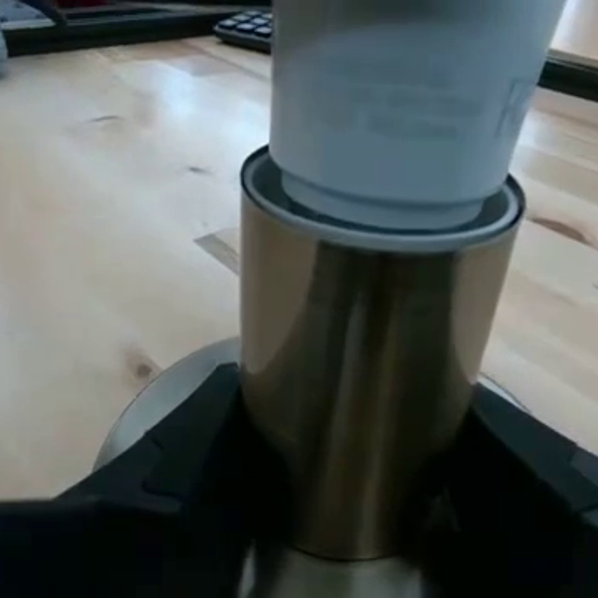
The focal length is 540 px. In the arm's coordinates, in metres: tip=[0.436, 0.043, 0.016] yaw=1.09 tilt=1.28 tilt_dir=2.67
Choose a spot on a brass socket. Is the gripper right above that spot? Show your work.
Brass socket: at (372, 357)
Where the gripper would land: (343, 486)
Gap right in the image ≈ 0.000 m
Gap up in the image ≈ -0.026 m, after correcting for the viewing angle (in raw pixels, the point is above the landing spot)
Image right, in the arm's axes = (cos(yaw), sin(yaw)) = (cos(1.09), sin(1.09)) = (0.462, 0.887)
Image up, in the arm's axes = (-sin(yaw), cos(yaw)) = (-0.887, 0.462)
Move = gap right * image right + gap up * image up = 0.000 * (0.462, 0.887) + (-0.026) * (-0.887, 0.462) = (0.023, -0.012) m
Goal = tip + move = (0.436, 0.043) + (0.023, -0.012) = (0.459, 0.031) m
Distance to move = sqrt(0.023^2 + (-0.012)^2) = 0.026 m
Lined up (within 0.02 m)? 0.026 >= 0.02, so no
